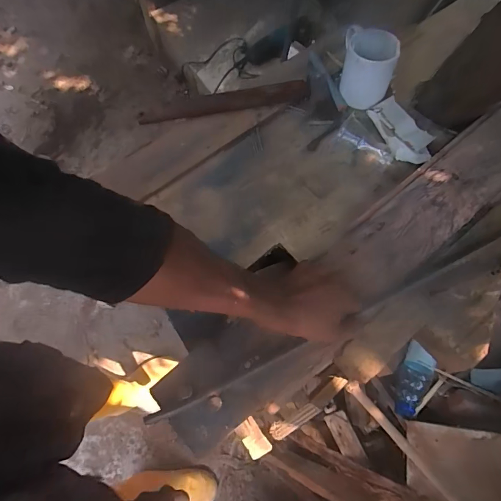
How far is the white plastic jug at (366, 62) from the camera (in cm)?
63.8
